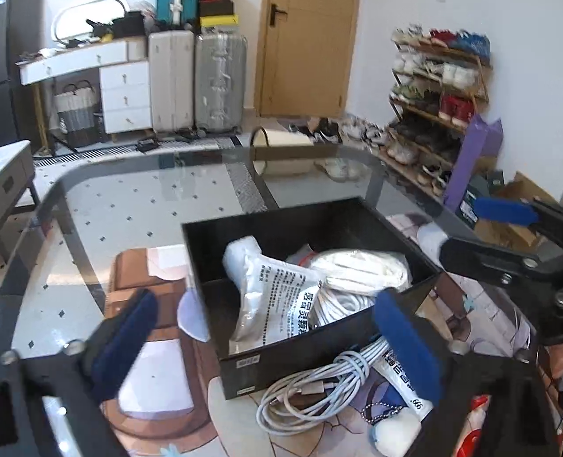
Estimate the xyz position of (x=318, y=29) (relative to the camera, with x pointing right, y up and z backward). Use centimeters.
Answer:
(36.4, 177.8, -195.0)

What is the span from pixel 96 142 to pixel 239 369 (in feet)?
6.802

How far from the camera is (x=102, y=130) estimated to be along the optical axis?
5.090ft

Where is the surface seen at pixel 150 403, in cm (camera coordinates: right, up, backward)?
(-9.1, -12.8, -15.0)

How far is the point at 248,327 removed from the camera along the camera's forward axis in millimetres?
170

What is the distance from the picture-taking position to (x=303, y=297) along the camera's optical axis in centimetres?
19.3

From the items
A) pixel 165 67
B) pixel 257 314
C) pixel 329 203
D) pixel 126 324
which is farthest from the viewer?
pixel 165 67

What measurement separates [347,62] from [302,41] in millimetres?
521

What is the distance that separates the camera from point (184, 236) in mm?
192

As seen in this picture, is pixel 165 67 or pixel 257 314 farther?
pixel 165 67

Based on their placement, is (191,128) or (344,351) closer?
(344,351)

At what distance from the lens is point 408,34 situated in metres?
1.256

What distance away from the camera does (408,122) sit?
5.373ft

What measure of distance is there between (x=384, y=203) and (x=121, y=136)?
189.6cm

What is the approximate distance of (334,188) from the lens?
457mm

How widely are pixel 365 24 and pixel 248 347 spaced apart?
8.973 feet

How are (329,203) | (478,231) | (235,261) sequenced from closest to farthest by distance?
(235,261)
(329,203)
(478,231)

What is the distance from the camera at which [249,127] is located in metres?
2.044

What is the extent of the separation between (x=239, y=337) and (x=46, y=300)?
213mm

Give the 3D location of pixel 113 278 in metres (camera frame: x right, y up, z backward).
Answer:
(-0.168, -0.053, -0.234)

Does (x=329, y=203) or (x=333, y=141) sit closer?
(x=329, y=203)

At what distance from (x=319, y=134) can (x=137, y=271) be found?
1.792m

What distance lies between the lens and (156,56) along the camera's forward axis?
133.5 centimetres
